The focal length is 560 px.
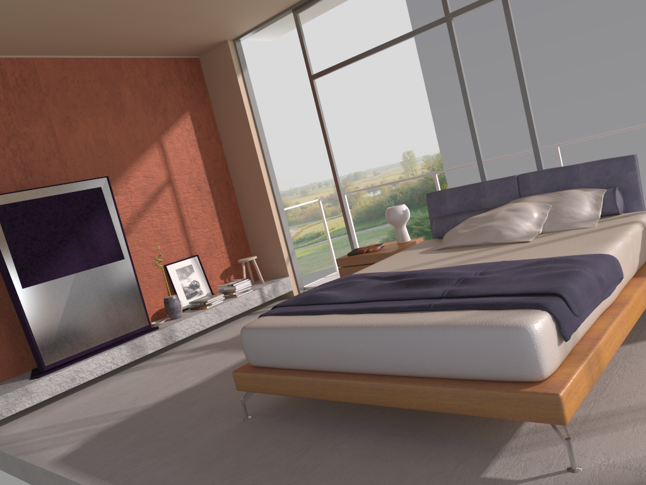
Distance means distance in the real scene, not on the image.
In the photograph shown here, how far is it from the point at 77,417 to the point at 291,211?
19666 millimetres

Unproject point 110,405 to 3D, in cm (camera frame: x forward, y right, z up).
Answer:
(437, -166, -127)

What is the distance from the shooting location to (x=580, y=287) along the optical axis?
8.04ft

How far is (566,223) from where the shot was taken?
12.3 feet

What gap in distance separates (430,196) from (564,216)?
135cm

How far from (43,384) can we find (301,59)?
20777 millimetres

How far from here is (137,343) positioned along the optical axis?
5304mm

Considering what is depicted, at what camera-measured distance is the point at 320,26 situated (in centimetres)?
2343

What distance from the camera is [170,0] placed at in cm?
496

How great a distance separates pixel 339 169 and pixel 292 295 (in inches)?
689

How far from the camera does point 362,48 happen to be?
23.8 meters

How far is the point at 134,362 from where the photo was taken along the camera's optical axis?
5591 millimetres

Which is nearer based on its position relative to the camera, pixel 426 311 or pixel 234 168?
pixel 426 311

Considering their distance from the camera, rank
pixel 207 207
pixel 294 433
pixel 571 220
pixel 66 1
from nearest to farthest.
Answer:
1. pixel 294 433
2. pixel 571 220
3. pixel 66 1
4. pixel 207 207

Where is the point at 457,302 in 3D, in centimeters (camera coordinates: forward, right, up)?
(257, 62, -27)

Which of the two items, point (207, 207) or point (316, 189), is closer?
point (207, 207)

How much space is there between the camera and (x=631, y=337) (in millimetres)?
3173

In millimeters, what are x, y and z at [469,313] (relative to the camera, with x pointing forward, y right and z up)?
(2438, 639, -309)

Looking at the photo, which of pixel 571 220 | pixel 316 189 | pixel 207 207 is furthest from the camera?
pixel 316 189

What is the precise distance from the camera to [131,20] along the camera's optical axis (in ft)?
17.0

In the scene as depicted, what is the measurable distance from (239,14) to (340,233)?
18530 millimetres

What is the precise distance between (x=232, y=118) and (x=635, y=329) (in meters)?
5.02

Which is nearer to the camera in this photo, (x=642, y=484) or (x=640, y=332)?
(x=642, y=484)
